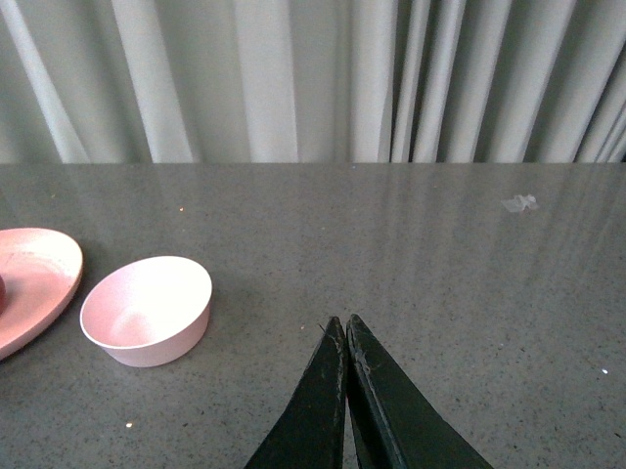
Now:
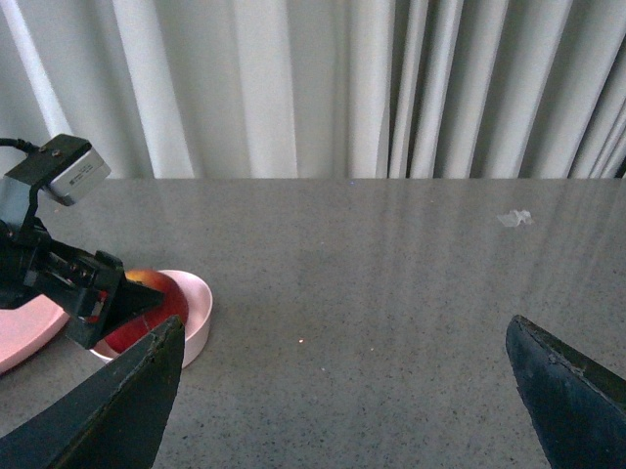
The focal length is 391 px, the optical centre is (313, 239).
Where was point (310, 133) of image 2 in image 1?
[311, 116]
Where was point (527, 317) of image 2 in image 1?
[531, 303]
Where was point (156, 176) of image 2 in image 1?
[155, 161]
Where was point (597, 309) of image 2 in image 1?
[602, 295]
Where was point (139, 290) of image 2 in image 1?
moved
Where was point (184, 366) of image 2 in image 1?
[183, 354]
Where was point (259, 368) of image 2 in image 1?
[260, 355]
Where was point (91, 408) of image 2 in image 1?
on the gripper
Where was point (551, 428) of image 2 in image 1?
on the gripper
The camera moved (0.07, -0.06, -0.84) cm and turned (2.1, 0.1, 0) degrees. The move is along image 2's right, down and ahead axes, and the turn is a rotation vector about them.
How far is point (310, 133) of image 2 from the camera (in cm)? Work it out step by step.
In image 1: (311, 116)
Lens distortion: small
With the camera's turn undone = (311, 116) rotated by (-2.1, -0.1, 0) degrees = (310, 132)
Parallax in y = 132 − 133 = -1 px, too small to triangulate
Depth by eye ≈ 68.5 cm
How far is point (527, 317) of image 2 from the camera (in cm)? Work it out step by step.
In image 1: (531, 303)
Lens distortion: small
With the camera's turn undone = (531, 303) rotated by (-2.1, -0.1, 0) degrees = (532, 318)
Parallax in x = 532 − 527 = 5 px, too small to triangulate
Depth by eye ≈ 42.2 cm
